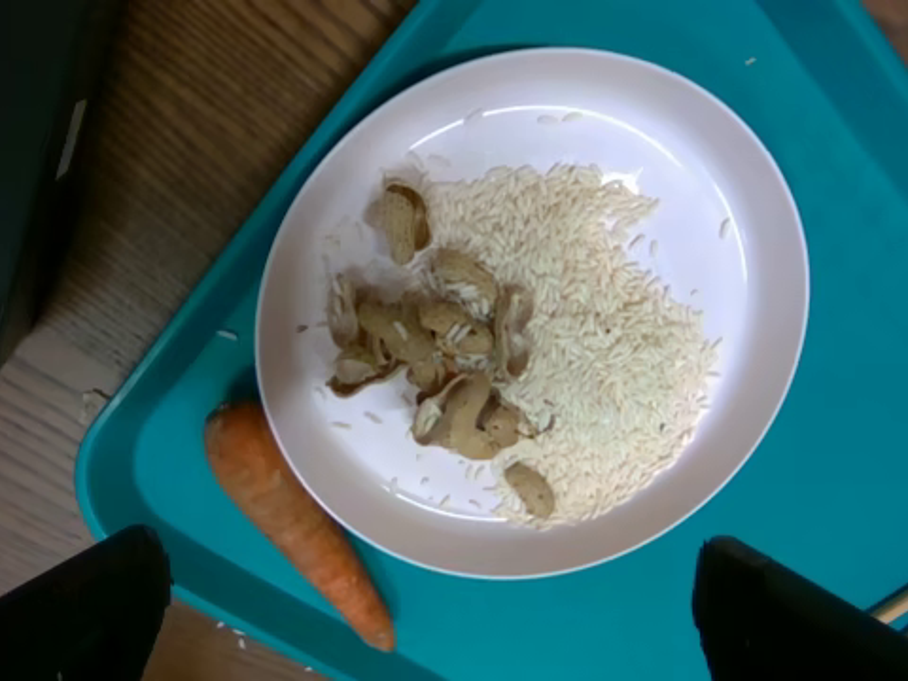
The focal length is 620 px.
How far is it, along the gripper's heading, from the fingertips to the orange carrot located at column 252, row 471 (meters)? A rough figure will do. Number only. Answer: 0.09
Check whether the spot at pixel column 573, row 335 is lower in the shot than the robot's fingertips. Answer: no
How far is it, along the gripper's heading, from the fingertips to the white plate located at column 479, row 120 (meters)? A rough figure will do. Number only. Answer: 0.13
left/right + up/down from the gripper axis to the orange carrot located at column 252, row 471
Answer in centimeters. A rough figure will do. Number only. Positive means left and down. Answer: 6, 5
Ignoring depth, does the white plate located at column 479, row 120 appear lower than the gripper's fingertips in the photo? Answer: no
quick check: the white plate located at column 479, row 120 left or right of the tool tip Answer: right
